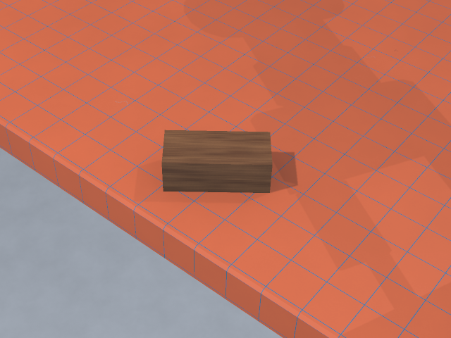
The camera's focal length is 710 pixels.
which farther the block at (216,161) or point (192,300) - Point (192,300).
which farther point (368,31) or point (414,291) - Point (368,31).
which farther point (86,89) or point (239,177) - Point (86,89).
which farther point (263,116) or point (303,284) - Point (263,116).
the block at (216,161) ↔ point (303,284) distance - 90 millimeters.
